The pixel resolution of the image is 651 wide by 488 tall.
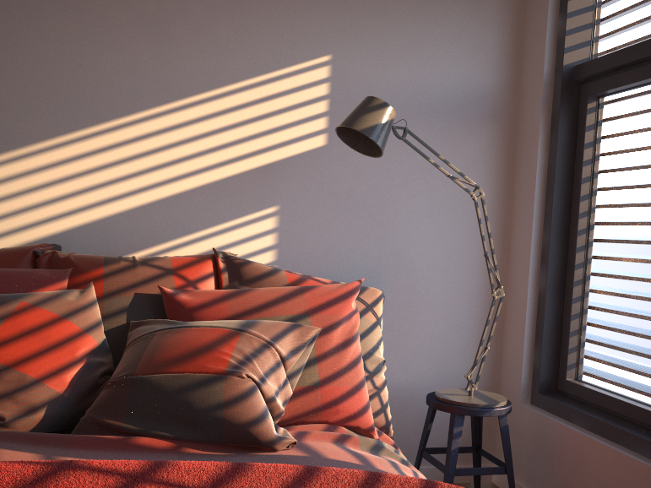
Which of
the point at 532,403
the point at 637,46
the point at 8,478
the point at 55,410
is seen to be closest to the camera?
the point at 8,478

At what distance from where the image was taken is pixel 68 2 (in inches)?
116

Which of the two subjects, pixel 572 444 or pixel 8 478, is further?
pixel 572 444

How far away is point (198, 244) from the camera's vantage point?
3098mm

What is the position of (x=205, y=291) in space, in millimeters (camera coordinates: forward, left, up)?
(2644, 427, -170)

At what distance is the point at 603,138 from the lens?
3.10m

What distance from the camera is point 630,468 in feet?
8.31

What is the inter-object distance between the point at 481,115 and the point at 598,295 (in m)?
0.94

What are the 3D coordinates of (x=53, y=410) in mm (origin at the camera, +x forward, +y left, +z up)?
(2106, 786, -481)

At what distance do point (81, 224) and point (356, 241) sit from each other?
1.15m

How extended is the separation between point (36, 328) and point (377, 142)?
128 cm

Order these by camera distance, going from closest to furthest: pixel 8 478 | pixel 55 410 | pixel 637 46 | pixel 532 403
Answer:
1. pixel 8 478
2. pixel 55 410
3. pixel 637 46
4. pixel 532 403

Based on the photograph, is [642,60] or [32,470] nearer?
[32,470]

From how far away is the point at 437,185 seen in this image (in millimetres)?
3347

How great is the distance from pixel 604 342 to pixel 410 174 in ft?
3.48

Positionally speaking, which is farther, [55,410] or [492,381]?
[492,381]

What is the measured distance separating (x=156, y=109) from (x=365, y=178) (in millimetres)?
922

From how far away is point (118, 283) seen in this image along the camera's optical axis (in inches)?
105

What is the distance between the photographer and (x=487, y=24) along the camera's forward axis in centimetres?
338

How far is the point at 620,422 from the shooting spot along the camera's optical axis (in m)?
2.77

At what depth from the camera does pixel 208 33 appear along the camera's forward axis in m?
3.09

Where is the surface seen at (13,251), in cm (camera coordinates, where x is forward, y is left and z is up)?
(273, 116, -3)

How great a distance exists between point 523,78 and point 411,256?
0.93 m
